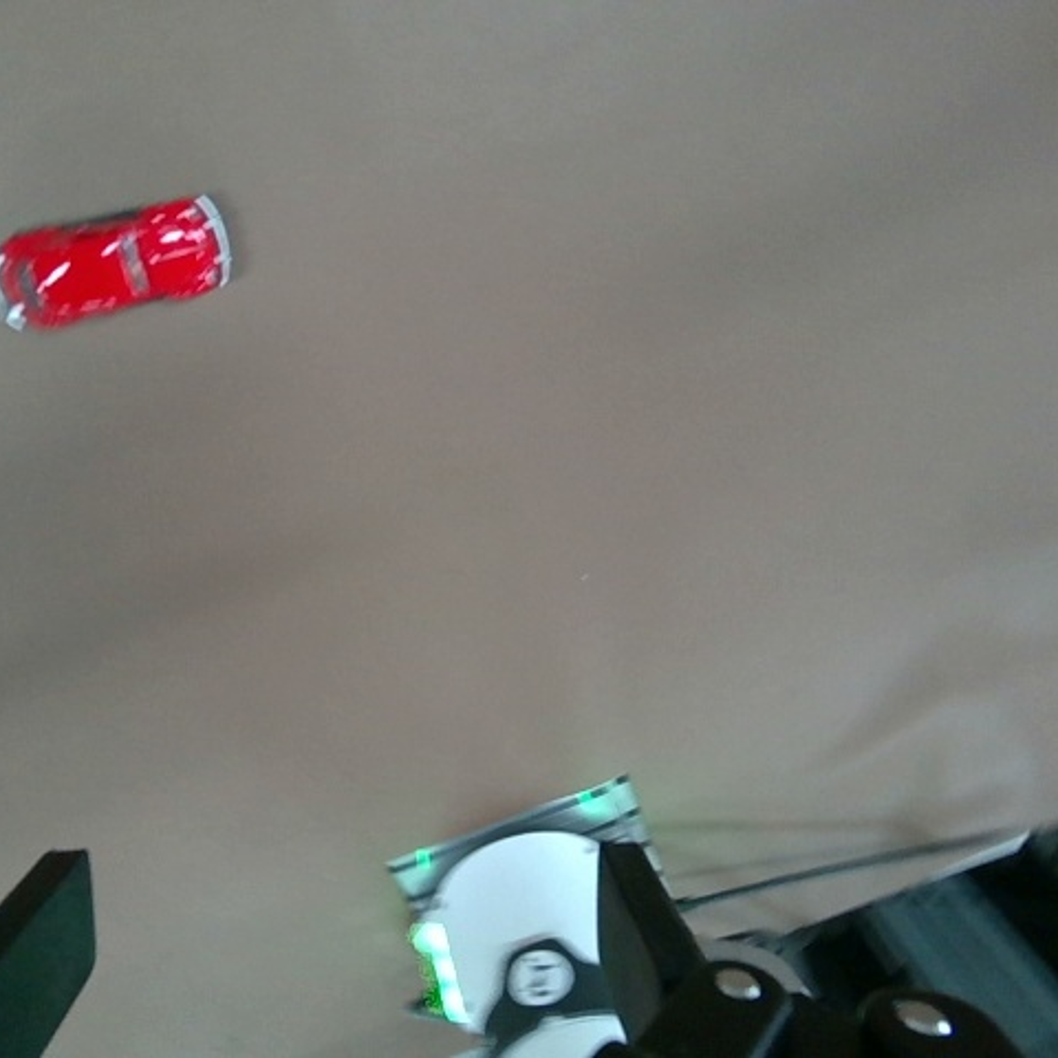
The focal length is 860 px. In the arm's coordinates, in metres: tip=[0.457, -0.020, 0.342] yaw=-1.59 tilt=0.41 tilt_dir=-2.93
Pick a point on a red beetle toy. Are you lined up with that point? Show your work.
Red beetle toy: pixel (60, 274)
Spot straight below the gripper: (318, 371)
Error right in the image ≈ -0.115 m
Error up in the image ≈ 0.058 m
Image right, in the arm's axes = (cos(yaw), sin(yaw)) = (cos(-1.59), sin(-1.59)) = (-0.019, -1.000)
Image up, in the arm's axes = (-sin(yaw), cos(yaw)) = (1.000, -0.019)
Move = error right × image right + error up × image up = -0.115 × (-0.019, -1.000) + 0.058 × (1.000, -0.019) = (0.060, 0.114) m
Target = tip + move = (0.457, -0.020) + (0.060, 0.114) = (0.517, 0.094) m
Length of the move = √(0.060² + 0.114²) = 0.129 m
Lined up (within 0.02 m)? 0.129 ≥ 0.02, so no
